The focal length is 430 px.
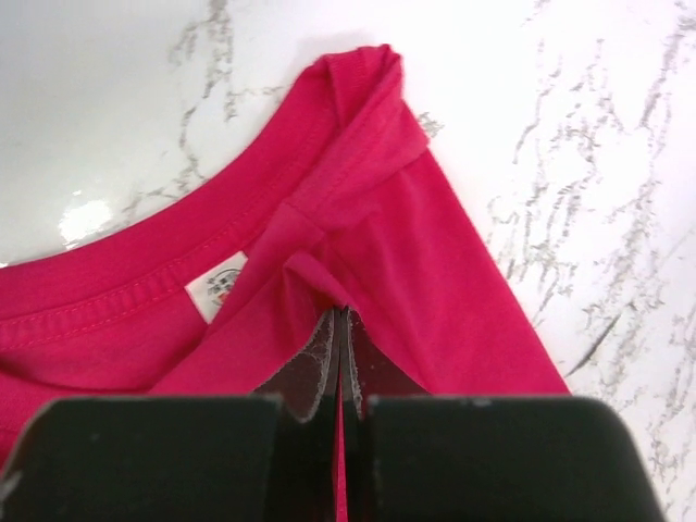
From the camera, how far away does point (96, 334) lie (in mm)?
149

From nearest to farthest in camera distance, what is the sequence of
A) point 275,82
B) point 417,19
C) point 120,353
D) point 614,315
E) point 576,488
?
1. point 576,488
2. point 120,353
3. point 275,82
4. point 417,19
5. point 614,315

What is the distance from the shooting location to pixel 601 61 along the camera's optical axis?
0.786 feet

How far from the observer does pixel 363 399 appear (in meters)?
0.07

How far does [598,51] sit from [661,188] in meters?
0.09

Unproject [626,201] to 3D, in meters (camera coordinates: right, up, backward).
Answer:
(0.164, 0.035, -0.245)

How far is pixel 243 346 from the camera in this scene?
0.15m

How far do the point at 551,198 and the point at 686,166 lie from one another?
11.2cm

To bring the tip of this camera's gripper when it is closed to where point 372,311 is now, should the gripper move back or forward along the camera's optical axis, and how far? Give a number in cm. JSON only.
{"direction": "forward", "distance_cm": 3.1}

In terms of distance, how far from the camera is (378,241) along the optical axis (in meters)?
0.18

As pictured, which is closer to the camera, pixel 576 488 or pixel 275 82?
pixel 576 488

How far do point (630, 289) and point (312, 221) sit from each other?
0.20m

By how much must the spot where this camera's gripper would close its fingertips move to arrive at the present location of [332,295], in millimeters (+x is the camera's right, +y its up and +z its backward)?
(-3, 8, -10)

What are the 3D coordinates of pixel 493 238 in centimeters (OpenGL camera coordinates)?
(7.4, 1.2, -21.3)

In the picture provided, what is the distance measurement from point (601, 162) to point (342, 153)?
16.6 cm

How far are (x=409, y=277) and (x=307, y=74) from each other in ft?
0.31

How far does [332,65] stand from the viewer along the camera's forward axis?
0.547 feet

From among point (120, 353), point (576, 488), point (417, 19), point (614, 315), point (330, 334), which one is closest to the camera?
point (576, 488)

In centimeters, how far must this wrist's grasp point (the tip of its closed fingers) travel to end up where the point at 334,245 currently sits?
3.6

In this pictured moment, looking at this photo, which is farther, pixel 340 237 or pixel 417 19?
pixel 417 19

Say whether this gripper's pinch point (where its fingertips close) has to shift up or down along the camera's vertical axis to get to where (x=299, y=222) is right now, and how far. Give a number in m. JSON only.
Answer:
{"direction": "up", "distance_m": 0.035}

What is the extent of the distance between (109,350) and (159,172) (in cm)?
6.8

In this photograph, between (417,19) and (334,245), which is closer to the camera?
(334,245)

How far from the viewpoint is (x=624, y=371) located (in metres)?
0.24

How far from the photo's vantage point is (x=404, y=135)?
17.7cm

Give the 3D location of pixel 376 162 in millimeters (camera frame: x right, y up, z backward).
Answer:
(12, 39, -167)

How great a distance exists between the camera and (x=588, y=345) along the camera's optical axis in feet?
0.77
